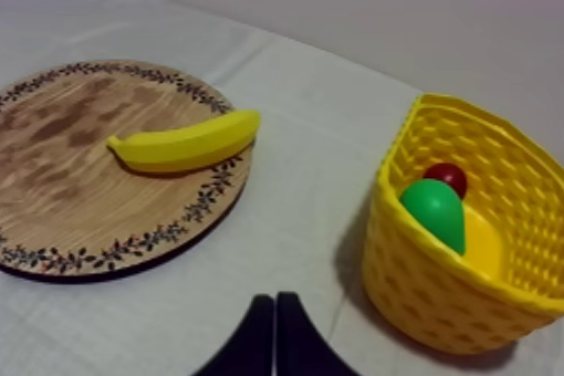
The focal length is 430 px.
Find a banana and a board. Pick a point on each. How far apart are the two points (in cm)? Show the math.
Banana: pixel (190, 143), depth ≈ 34.3 cm
Board: pixel (41, 188), depth ≈ 31.9 cm
Difference across the image ≈ 13.4 cm
Depth difference = 34.3 - 31.9 = 2.4 cm
Straight-line distance = sqrt(difference across the image^2 + depth difference^2) = sqrt(13.4^2 + 2.4^2) = 13.6 cm
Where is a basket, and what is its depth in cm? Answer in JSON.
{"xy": [528, 277], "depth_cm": 33.5}
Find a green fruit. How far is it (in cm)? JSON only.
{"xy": [435, 212], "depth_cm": 33.8}
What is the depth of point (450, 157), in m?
0.41
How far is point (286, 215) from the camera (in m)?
0.37
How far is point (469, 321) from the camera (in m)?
0.26
